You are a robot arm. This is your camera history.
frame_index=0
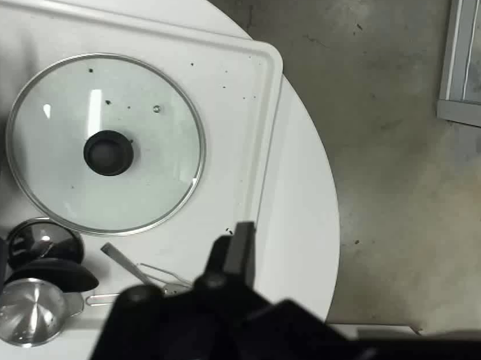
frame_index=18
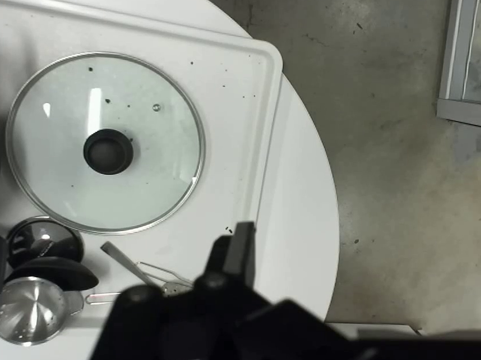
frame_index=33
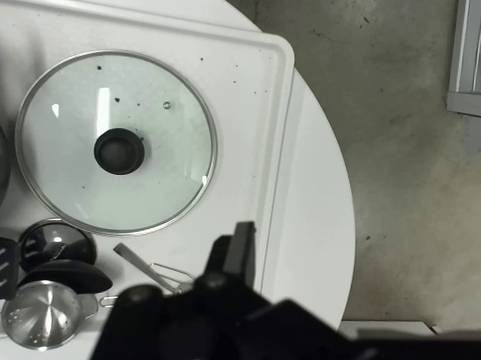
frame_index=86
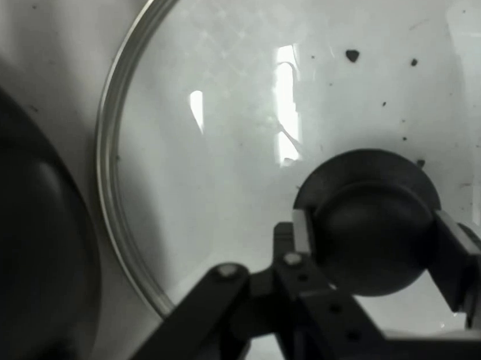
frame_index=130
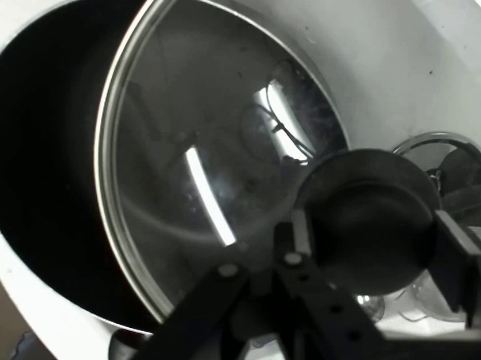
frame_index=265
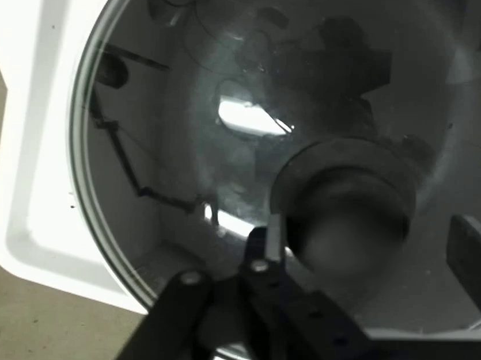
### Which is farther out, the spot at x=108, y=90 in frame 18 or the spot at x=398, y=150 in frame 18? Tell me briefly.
The spot at x=398, y=150 in frame 18 is the more distant one.

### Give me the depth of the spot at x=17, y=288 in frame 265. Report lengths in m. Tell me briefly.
Close to 1.489 m.

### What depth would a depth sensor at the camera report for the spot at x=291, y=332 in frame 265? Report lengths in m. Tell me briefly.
Around 0.092 m.

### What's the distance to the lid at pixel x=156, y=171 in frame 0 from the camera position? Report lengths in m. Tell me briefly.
It's 0.601 m away.

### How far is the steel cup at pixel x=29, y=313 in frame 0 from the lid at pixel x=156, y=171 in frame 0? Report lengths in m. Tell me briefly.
Around 0.238 m.

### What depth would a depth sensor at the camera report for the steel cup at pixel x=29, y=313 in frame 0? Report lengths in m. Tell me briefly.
That's 0.568 m.

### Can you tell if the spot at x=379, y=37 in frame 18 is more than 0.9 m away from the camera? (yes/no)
yes

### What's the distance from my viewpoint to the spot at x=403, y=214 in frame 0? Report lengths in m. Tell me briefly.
About 1.373 m from the camera.

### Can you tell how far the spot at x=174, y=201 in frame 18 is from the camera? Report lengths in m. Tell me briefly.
The depth is 0.609 m.

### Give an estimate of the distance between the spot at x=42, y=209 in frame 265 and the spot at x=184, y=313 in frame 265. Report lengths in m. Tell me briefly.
They're about 0.297 m apart.

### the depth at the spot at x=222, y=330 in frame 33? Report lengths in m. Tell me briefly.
The depth is 0.103 m.

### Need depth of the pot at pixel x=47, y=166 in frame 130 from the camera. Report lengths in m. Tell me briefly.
Maybe 0.370 m.

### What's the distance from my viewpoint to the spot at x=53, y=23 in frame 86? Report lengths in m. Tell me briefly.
Close to 0.202 m.

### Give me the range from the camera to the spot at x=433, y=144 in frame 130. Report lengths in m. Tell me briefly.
Somewhere near 0.332 m.

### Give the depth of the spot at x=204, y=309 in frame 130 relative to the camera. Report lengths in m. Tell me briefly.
Depth: 0.103 m.

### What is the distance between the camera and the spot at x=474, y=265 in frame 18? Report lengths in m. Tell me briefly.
Maybe 1.465 m.

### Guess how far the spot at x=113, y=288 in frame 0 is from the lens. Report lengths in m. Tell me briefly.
Around 0.622 m.

